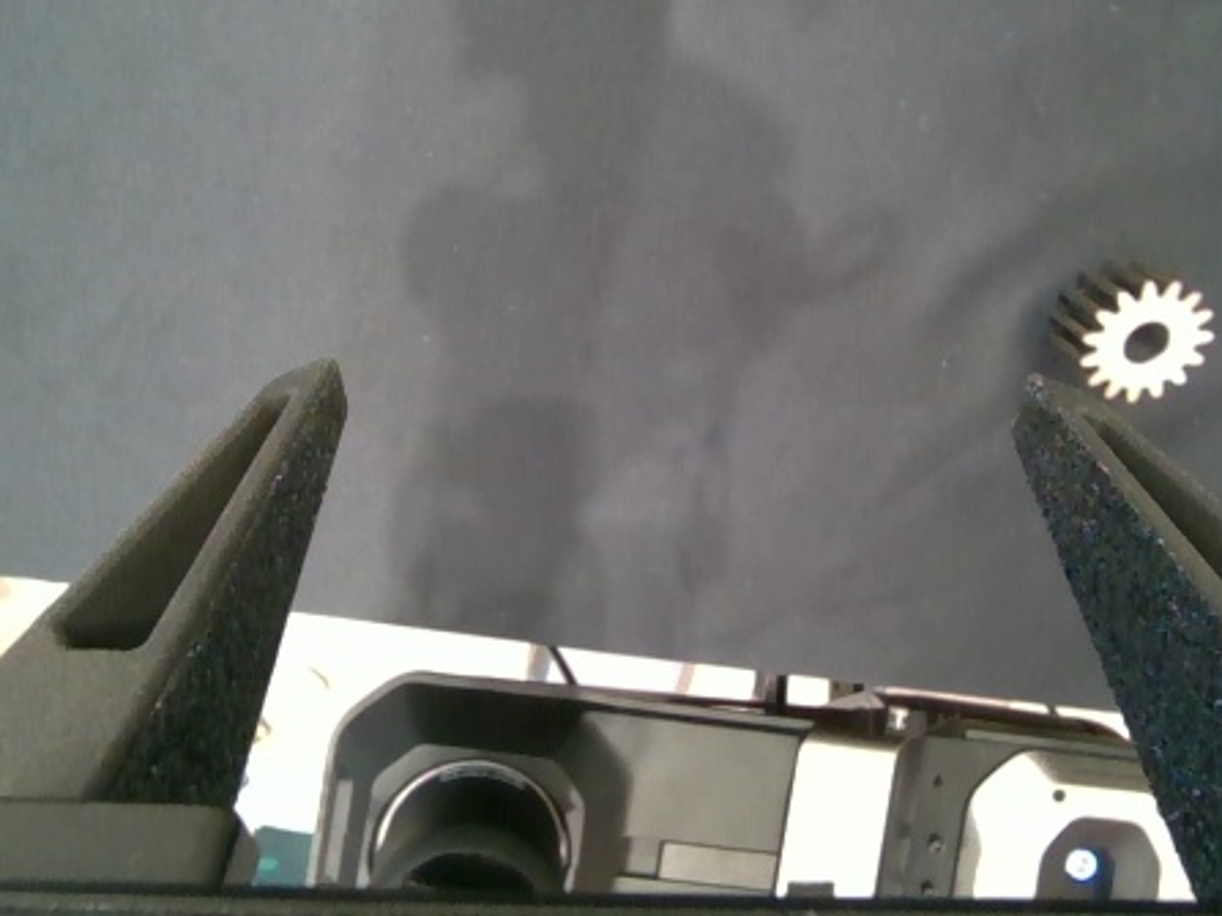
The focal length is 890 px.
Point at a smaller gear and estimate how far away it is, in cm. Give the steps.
Location: (1127, 324)
Edge pixels: (1081, 276), (1186, 381)
Apparent size = √((1186 − 1081)² + (381 − 276)²) = 148 px
True size ≈ 4.8 cm
Depth = focal length × true size / apparent size = 890 × 4.8 / 148 = 28.9 cm
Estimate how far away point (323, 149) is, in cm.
28.2
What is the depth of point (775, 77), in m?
0.275
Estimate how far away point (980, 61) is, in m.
0.273
